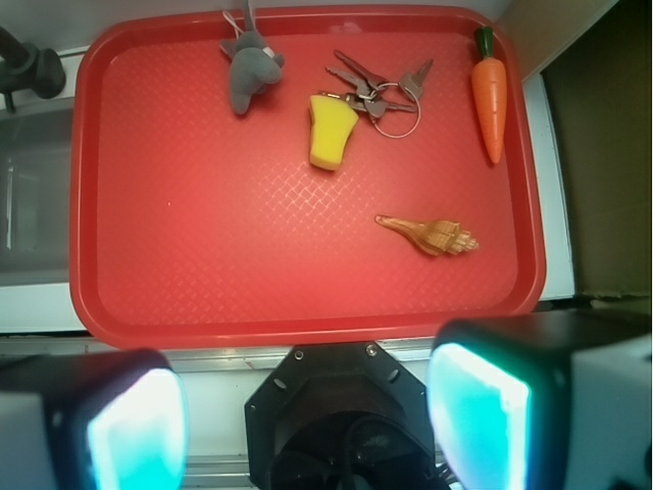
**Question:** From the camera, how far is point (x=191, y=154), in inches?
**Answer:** About 11 in

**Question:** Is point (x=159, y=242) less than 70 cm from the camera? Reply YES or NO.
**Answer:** YES

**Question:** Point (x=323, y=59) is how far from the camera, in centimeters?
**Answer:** About 30 cm

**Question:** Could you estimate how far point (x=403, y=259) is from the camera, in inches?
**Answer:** About 11 in

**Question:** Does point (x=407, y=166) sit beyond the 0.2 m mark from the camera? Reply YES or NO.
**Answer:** YES

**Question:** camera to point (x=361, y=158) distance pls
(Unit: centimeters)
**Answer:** About 29 cm

